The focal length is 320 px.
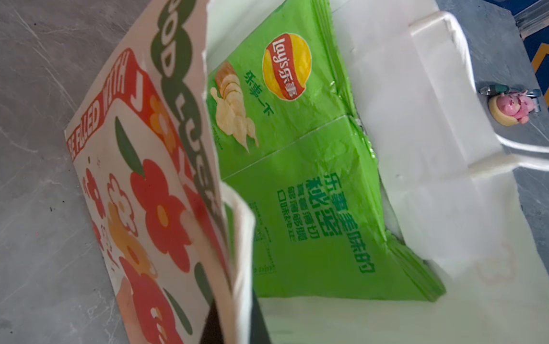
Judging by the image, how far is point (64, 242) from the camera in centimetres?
28.2

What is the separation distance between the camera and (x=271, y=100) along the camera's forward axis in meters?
0.214

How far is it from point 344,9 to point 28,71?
30.9 cm

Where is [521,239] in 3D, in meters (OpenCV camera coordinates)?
(0.110, 0.026, 0.167)

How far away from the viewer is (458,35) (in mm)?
162

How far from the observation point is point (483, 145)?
16.6cm

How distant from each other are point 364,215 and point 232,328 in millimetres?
131

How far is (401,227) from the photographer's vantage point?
19.3 cm

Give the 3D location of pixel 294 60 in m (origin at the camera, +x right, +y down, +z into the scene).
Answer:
(0.011, -0.065, 0.196)

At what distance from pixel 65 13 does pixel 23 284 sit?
258 mm

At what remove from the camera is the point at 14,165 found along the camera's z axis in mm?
272

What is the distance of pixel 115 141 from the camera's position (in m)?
0.162

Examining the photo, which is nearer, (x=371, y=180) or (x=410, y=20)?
(x=410, y=20)

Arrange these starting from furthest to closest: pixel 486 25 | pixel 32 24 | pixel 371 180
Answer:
pixel 486 25, pixel 32 24, pixel 371 180

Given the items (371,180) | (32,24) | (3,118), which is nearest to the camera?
(371,180)

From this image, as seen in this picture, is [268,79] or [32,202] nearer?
[268,79]

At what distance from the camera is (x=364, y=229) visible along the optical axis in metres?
0.195

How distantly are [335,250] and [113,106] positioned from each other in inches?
5.85

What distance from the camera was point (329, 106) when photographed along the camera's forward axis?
0.192 meters

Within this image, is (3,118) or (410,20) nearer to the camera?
(410,20)

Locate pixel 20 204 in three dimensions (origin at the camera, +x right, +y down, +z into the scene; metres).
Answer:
(-0.228, 0.027, 0.270)

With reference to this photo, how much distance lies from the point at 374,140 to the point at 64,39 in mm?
328

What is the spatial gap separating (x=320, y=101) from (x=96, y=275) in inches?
9.72
